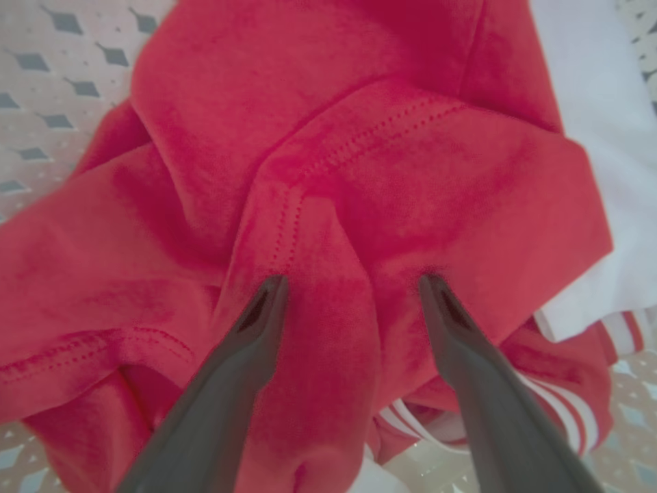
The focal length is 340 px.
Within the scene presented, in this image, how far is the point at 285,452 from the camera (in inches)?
3.84

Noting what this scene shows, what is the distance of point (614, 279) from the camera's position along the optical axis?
10.4 cm

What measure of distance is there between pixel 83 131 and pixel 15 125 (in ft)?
0.060

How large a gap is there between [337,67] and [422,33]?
2.5cm

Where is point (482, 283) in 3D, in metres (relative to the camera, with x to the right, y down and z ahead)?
(0.046, 0.011, 0.097)

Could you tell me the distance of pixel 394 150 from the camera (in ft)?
0.306

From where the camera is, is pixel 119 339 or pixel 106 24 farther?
pixel 119 339

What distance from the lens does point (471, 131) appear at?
3.56 inches

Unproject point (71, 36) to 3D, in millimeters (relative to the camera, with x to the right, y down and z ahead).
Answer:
(-66, -54, 88)

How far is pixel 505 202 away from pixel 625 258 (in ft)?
0.165

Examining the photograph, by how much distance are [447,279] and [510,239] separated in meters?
0.022

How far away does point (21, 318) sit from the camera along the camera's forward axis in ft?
0.338

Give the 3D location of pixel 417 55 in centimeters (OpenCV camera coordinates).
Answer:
(2.5, -5.3, 9.0)

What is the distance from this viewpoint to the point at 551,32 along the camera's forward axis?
0.084 m

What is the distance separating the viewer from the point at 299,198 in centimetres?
9.7

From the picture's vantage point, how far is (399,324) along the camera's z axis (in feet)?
0.340

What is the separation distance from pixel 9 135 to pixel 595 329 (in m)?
0.193

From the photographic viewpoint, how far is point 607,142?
93mm

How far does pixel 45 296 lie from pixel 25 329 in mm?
13

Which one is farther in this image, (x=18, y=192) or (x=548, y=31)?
(x=18, y=192)

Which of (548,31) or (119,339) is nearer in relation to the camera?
(548,31)
